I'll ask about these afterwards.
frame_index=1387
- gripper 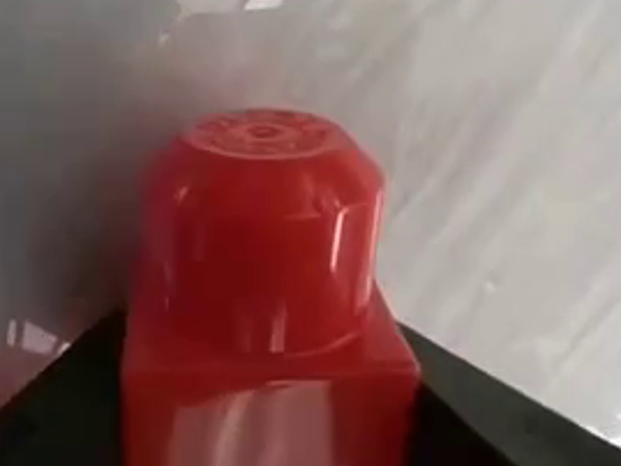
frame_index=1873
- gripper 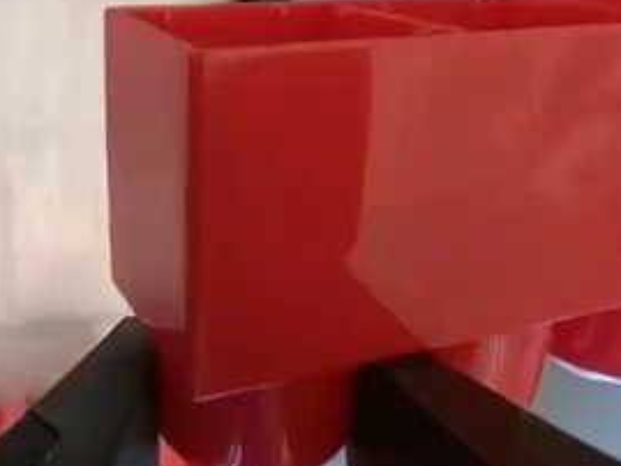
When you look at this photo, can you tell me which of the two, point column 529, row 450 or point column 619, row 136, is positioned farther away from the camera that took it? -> Point column 619, row 136.
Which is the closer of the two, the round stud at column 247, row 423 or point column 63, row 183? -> The round stud at column 247, row 423.
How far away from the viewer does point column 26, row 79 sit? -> 10.9 inches.
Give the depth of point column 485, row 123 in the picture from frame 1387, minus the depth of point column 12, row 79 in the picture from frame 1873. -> -6.1 inches.
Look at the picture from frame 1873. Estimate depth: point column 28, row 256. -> 11.3 inches.
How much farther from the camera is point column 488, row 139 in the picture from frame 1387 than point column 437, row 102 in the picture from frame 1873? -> 1.5 inches.
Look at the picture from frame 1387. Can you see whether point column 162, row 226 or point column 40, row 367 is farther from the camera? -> Point column 40, row 367.
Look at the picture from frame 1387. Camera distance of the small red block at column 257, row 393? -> 3.1 inches.
